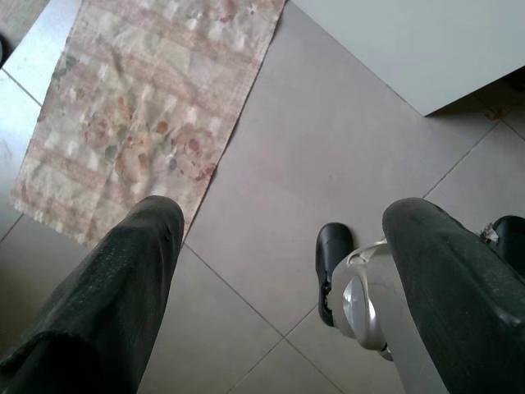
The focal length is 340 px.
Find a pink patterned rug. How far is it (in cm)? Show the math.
Position in the image: (148, 107)
Endpoints: (55, 70), (227, 141)
Size in pixels = √((227 - 55)² + (141 - 70)²) = 186 px
Real size ≈ 38.3 cm
Depth = focal length · real size / size in pixels = 340 · 38.3 / 186 = 70.0 cm
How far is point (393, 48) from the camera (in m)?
0.488
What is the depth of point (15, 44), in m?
0.717
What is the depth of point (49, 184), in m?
0.683
